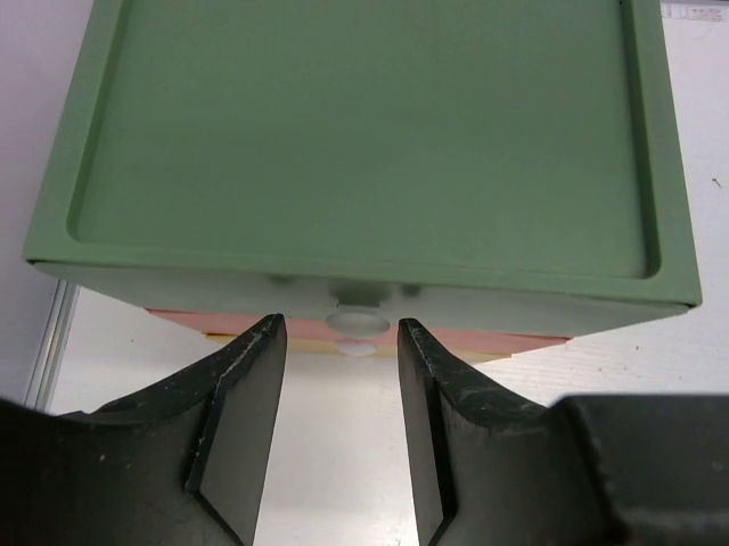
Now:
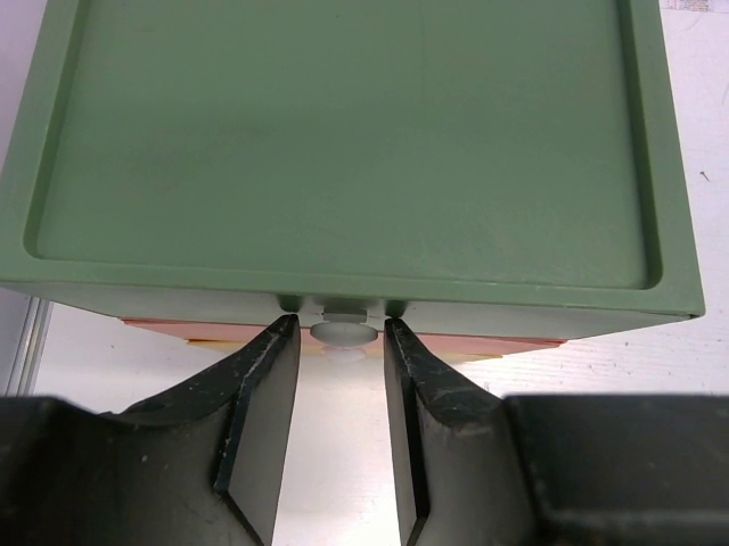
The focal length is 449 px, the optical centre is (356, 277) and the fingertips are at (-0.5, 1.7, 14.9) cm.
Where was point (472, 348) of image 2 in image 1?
[481, 346]
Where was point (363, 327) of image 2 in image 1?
[377, 317]
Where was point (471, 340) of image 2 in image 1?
[479, 337]
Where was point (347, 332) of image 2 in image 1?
[361, 321]
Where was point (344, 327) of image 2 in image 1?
[358, 316]
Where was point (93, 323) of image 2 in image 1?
[118, 314]
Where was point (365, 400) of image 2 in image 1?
[376, 398]
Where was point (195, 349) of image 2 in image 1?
[211, 344]
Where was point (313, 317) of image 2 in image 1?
[328, 309]
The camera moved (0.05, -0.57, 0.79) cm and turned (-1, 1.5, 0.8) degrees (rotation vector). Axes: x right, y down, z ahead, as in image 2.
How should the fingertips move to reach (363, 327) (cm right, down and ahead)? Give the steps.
Match in image 1: (377, 317)
Lens distortion: small
Corrected for the turn = (377, 317) rotated by (1, -1.5, -0.8) degrees = (366, 309)
Parallax in y = 309 - 327 = -18 px
Pixels from centre = 309 - 277 = 32 px
Depth = (focal length * move down - pixels from centre * move ahead) / parallax = (449 * (-0.57) - 32 * 0.79) / (-18) = (-255.93 - 25.28) / (-18) = -281.21 / (-18) = 15.6 cm
Right of the camera = (x - centre x) * depth / focal length = (363 - 356) * 15.6 / 449 = 0.2 cm
Down from the camera = (y - centre y) * depth / focal length = (327 - 277) * 15.6 / 449 = 1.7 cm
Offset = (right, down, depth) - fingertips = (0.2, 1.7, 15.6) - (-0.5, 1.7, 14.9) = (0.7, 0.0, 0.7) cm
Between the fingers? yes
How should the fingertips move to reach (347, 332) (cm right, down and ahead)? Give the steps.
Match in image 1: (361, 321)
Lens distortion: small
Corrected for the turn = (361, 321) rotated by (1, -1.5, -0.8) degrees = (350, 313)
Parallax in y = 313 - 332 = -19 px
Pixels from centre = 313 - 277 = 36 px
Depth = (focal length * move down - pixels from centre * move ahead) / parallax = (449 * (-0.57) - 36 * 0.79) / (-19) = (-255.93 - 28.44) / (-19) = -284.37 / (-19) = 15.0 cm
Right of the camera = (x - centre x) * depth / focal length = (347 - 356) * 15.0 / 449 = -0.3 cm
Down from the camera = (y - centre y) * depth / focal length = (332 - 277) * 15.0 / 449 = 1.8 cm
Offset = (right, down, depth) - fingertips = (-0.3, 1.8, 15.0) - (-0.5, 1.7, 14.9) = (0.2, 0.1, 0.1) cm
Between the fingers? yes
